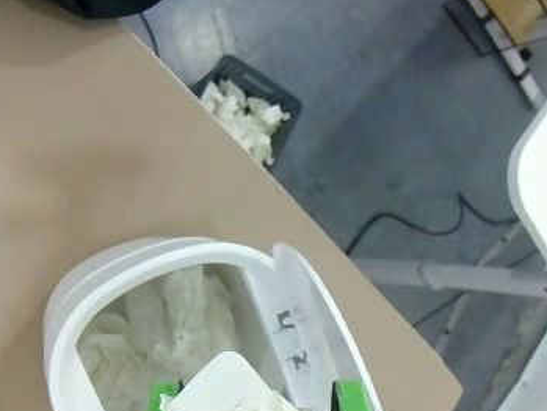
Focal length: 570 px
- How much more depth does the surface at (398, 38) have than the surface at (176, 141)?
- 1.164 metres.
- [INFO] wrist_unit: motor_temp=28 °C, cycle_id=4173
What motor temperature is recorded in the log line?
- The recorded motor temperature is 28 °C.
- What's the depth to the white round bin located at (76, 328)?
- 0.229 metres.
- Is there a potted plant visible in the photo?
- No, there is no potted plant visible in the photo.
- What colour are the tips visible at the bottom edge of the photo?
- Bright green
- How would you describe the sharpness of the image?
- The image is somewhat soft and grainy, with limited fine detail.
